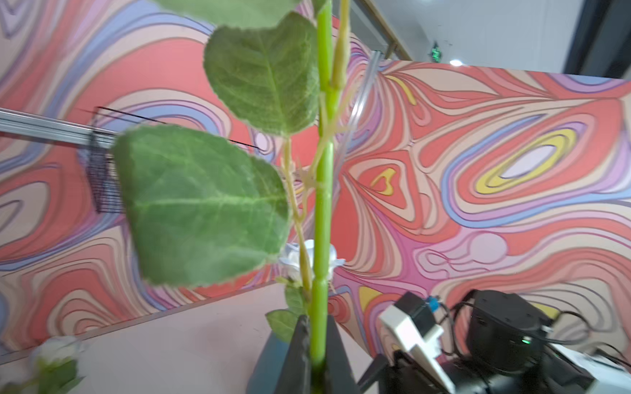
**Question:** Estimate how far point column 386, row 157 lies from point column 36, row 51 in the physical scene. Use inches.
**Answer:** 34.9

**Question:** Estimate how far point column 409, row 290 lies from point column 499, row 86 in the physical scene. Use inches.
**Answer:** 24.9

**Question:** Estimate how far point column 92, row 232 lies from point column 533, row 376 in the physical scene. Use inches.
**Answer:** 31.3

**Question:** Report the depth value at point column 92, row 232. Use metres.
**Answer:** 0.534

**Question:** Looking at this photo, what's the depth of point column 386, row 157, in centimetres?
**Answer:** 89.8

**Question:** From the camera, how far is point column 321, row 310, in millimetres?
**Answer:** 79

